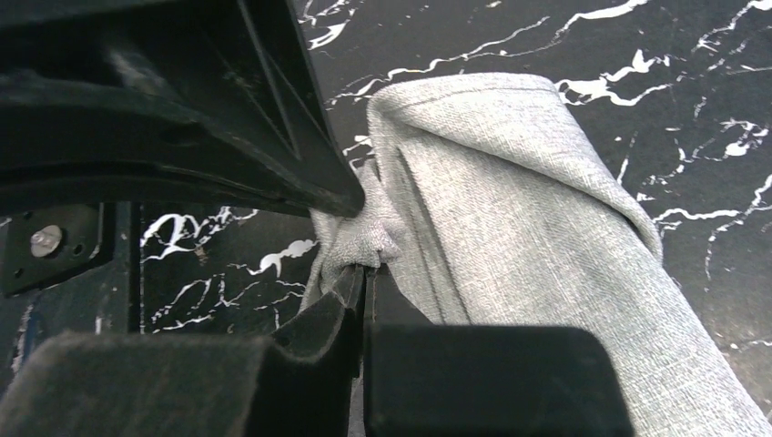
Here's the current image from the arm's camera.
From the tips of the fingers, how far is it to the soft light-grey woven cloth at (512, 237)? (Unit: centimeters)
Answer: Roughly 6.1 cm.
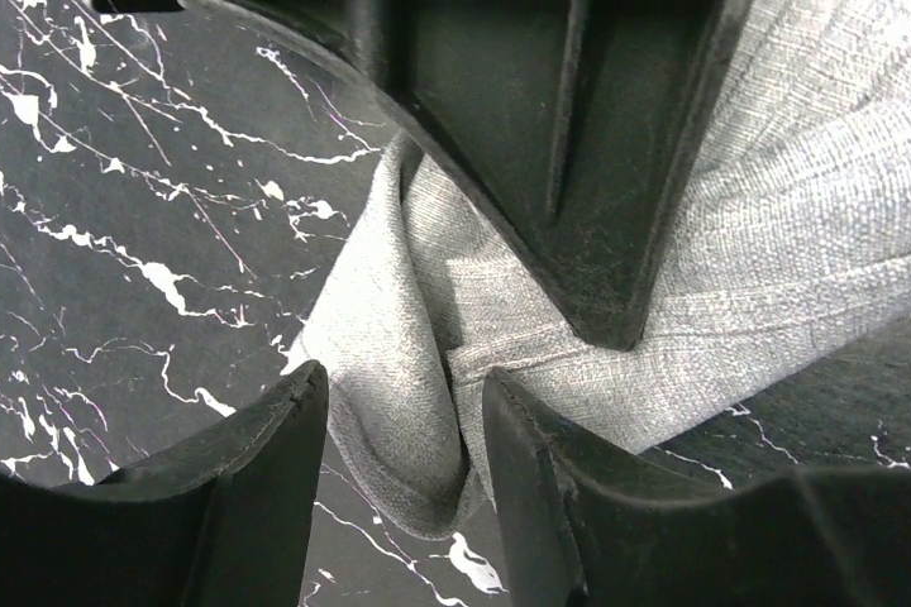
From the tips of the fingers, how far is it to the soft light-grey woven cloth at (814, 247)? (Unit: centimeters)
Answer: Roughly 9.7 cm.
